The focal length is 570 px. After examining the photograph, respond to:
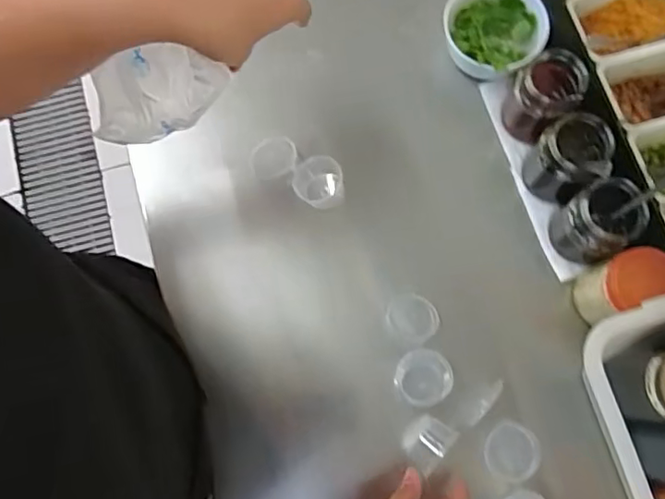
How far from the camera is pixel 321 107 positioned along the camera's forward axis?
0.698 metres

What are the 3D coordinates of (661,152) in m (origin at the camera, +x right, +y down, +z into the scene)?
(0.334, -0.098, 0.564)

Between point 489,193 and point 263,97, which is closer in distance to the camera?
point 263,97

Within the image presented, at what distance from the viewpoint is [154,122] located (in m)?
0.410

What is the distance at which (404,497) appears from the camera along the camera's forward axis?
0.444 meters

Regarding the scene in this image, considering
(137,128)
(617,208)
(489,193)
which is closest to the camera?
(137,128)

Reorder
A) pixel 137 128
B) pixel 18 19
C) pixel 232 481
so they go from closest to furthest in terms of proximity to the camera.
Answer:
pixel 18 19, pixel 137 128, pixel 232 481

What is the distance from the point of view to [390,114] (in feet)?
2.296

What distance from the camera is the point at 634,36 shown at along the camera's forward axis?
1.851ft

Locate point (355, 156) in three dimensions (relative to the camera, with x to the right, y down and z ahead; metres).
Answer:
(0.030, -0.121, 0.739)

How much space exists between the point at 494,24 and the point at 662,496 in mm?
482

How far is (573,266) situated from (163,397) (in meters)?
0.405

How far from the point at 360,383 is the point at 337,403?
42 millimetres

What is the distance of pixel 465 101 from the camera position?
2.196 feet

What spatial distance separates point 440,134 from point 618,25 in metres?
0.222

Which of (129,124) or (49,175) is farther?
(49,175)

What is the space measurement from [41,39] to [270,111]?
0.282 metres

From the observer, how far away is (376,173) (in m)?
0.746

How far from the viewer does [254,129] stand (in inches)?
24.30

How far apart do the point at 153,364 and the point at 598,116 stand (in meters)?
0.432

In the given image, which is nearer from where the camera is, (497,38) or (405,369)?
(405,369)

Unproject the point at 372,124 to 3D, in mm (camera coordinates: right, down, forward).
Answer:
(51, -158, 711)

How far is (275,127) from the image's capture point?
2.016 feet
